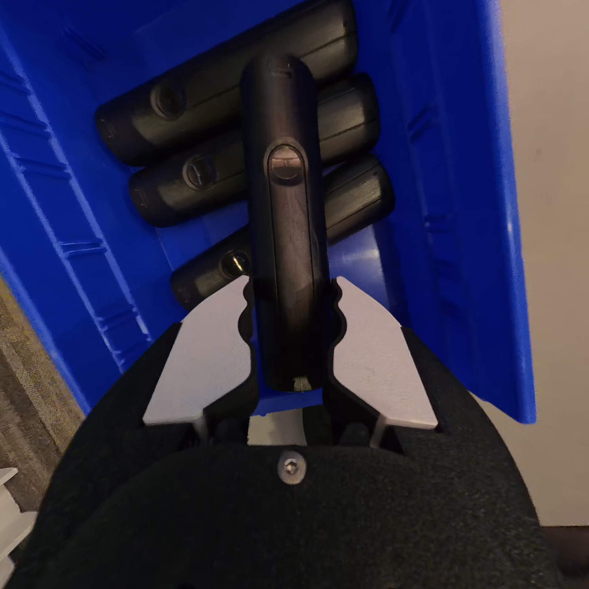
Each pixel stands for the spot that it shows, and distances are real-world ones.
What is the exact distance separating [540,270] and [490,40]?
172 mm

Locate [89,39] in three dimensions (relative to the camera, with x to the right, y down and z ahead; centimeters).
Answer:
(-13.7, -17.1, 16.6)

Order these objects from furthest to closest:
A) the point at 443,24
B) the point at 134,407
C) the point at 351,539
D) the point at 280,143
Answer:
the point at 280,143, the point at 443,24, the point at 134,407, the point at 351,539

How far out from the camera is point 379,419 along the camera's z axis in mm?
63

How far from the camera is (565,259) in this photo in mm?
176

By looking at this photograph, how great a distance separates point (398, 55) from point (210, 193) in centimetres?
12.9

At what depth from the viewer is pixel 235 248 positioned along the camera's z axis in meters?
0.182

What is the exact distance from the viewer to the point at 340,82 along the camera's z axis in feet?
0.495

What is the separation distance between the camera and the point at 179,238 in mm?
206

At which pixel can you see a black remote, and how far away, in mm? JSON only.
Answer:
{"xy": [285, 223], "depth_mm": 121}

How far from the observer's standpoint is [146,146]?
17.2 cm

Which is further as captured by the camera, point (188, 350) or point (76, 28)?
point (76, 28)

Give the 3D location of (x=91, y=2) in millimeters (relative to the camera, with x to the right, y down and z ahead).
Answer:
(-119, -172, 146)

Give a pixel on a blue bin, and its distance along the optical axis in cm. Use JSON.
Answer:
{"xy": [452, 191], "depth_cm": 10.6}

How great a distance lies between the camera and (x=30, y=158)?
0.440ft

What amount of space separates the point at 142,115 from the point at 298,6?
0.375 ft

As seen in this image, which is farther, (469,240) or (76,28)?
(76,28)

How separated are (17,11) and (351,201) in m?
0.220

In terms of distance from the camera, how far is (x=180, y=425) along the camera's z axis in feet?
0.197
